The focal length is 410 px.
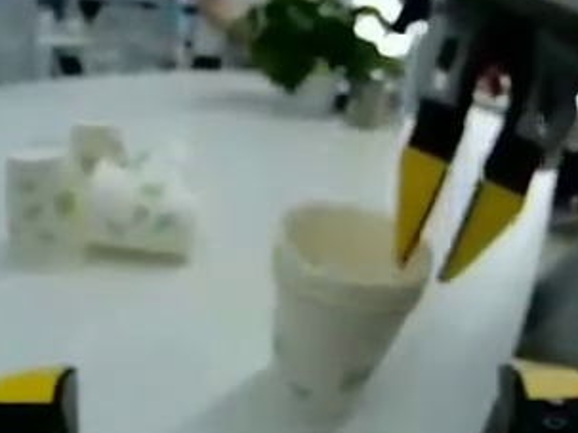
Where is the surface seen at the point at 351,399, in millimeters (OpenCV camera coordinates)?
(36, 105, 214)

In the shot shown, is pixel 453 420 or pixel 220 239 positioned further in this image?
pixel 220 239

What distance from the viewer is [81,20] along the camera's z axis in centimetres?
406.0

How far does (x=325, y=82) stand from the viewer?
855 millimetres

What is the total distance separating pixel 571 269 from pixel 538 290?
4.5 cm

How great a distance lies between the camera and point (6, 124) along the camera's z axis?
56.4 centimetres

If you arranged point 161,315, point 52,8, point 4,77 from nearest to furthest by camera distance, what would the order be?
point 161,315 → point 4,77 → point 52,8

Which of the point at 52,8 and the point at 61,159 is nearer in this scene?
the point at 61,159

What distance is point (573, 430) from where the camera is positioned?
6.6cm

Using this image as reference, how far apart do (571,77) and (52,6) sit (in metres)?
5.235

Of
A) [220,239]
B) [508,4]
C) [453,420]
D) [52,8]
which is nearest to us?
[508,4]

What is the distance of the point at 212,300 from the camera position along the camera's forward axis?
0.913ft

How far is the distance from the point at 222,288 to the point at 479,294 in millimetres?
225

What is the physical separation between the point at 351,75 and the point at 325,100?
8.2cm

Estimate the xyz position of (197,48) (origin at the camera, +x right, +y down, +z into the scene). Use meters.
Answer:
(-0.363, -0.667, 1.496)

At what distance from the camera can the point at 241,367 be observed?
227mm

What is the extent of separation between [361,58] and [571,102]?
2.427 feet

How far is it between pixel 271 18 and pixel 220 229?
22.95 inches

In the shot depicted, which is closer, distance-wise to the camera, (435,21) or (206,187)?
(435,21)

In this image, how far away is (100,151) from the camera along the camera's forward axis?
33.6 centimetres

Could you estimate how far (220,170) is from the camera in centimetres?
50.8

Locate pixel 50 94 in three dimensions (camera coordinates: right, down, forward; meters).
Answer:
(-0.559, -0.282, 0.806)

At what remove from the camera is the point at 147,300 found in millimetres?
265
